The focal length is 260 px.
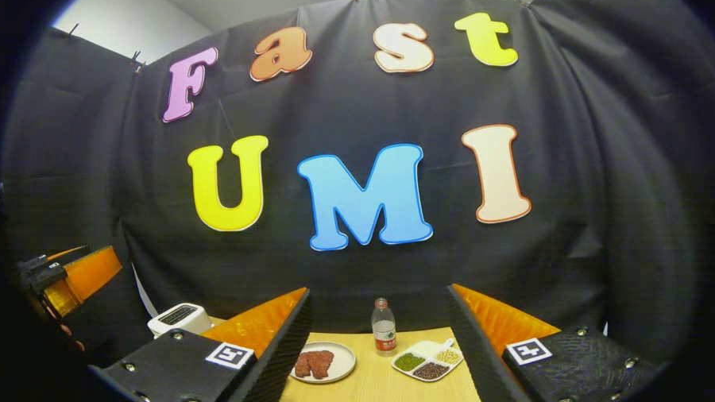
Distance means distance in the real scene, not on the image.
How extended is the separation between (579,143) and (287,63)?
0.961 meters

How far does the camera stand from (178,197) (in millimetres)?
709

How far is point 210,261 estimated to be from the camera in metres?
0.720

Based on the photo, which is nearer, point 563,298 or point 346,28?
point 563,298

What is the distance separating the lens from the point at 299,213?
0.705 m

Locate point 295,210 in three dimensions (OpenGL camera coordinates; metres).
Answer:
(-0.175, -0.033, -0.705)

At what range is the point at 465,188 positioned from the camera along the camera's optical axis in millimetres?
636

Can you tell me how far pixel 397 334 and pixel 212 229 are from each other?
0.689 m

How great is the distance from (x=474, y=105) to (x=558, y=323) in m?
0.834

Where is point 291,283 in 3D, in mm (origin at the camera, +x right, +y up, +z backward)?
(-206, -288, -727)

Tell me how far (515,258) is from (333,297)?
0.551m

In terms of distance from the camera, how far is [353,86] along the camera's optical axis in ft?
2.185

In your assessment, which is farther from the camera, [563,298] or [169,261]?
[169,261]

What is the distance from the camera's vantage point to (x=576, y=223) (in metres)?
0.530

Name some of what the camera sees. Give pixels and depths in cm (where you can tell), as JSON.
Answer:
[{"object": "divided white dish", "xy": [429, 361], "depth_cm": 51.1}, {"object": "water bottle", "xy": [383, 326]}, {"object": "white toaster", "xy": [179, 318]}]

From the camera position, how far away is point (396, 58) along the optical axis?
65.1 cm

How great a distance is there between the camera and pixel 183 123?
2.346 ft
